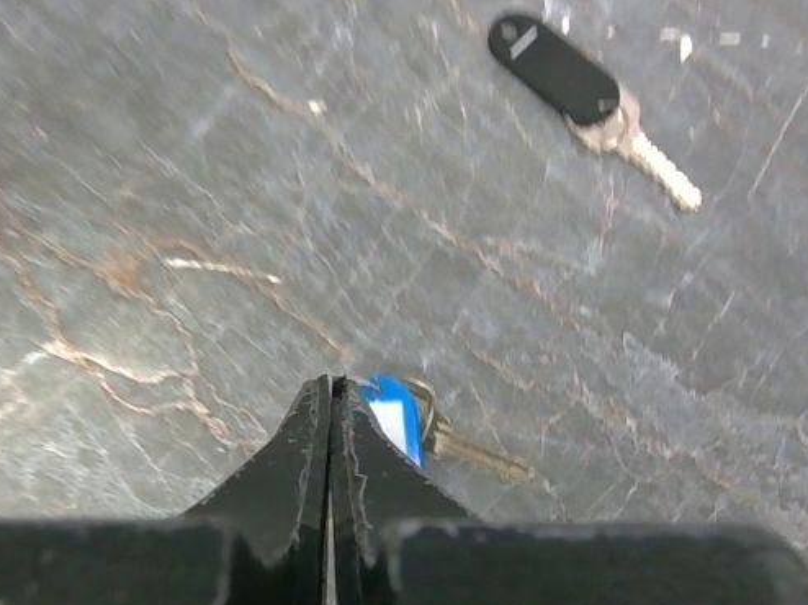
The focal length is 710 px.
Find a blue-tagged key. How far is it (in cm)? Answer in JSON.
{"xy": [386, 393], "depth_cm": 19.4}
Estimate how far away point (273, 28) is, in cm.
22.2
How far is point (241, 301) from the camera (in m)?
0.203
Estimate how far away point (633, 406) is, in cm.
21.0
